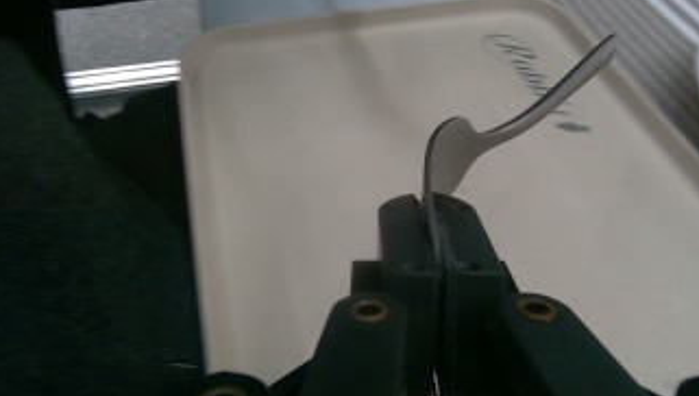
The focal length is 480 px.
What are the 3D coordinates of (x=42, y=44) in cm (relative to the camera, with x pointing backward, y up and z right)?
(-40.4, 12.5, -25.0)

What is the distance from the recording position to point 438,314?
81mm

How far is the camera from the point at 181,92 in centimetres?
27.3

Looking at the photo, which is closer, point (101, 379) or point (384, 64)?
point (101, 379)

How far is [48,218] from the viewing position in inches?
8.18

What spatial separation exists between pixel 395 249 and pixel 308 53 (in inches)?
9.75

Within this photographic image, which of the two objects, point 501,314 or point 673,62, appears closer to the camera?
point 501,314

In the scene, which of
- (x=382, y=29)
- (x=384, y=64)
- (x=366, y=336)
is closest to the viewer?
(x=366, y=336)

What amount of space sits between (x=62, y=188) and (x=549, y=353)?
8.60 inches

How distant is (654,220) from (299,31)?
24.1 cm

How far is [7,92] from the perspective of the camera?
236 millimetres

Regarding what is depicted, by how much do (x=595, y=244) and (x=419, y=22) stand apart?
196mm

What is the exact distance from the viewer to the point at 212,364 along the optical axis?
18.3 centimetres

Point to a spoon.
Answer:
(508, 127)

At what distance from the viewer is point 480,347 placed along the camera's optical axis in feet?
0.258

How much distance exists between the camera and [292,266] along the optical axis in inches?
8.57

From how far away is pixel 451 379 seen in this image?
79 millimetres

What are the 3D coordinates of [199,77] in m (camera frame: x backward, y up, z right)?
(-0.292, 0.073, -0.090)
